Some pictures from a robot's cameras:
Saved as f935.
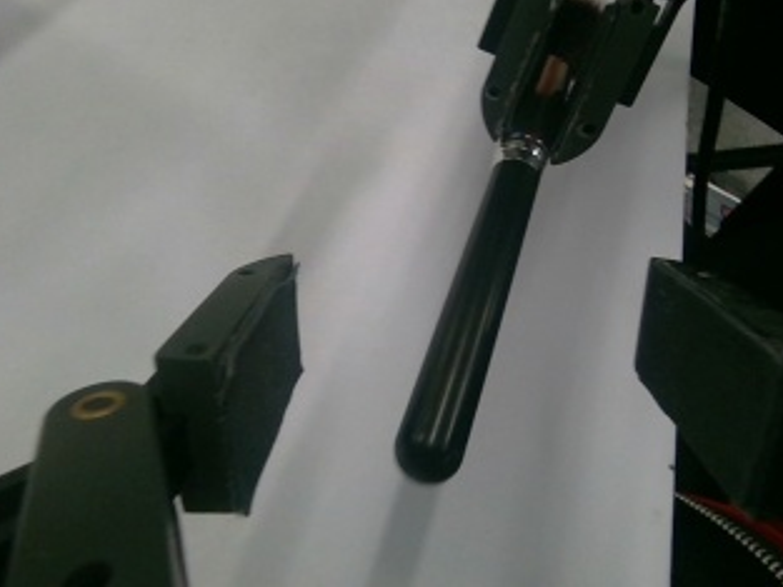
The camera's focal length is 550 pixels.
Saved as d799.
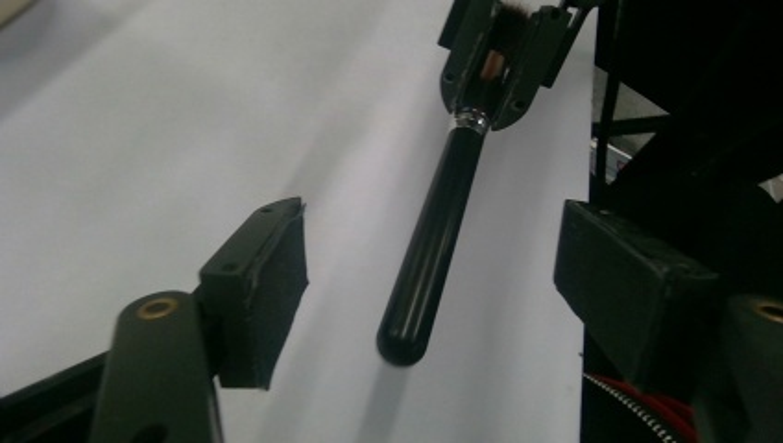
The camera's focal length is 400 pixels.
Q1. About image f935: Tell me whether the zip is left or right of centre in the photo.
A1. Right

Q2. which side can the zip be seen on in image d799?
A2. Right

